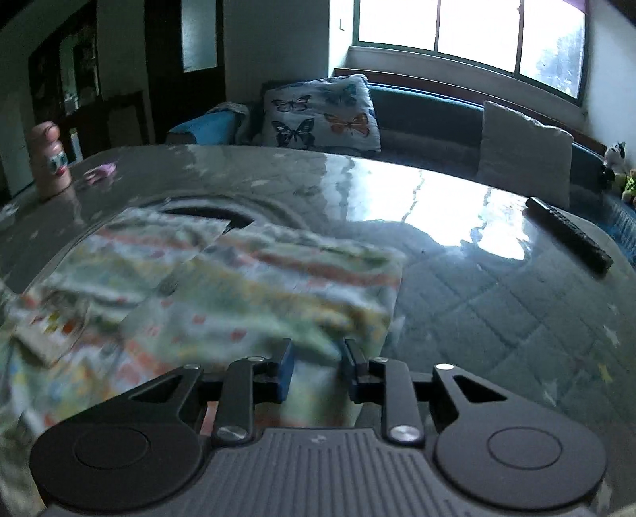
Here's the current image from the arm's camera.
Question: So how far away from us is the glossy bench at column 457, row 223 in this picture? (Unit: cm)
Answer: 30

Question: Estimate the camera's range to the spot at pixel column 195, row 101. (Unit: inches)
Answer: 81

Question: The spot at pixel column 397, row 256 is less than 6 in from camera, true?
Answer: No.

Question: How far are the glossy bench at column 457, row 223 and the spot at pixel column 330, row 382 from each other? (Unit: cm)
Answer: 24

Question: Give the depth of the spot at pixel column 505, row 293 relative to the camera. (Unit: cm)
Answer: 22

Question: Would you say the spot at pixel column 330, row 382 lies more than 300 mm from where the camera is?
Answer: No.

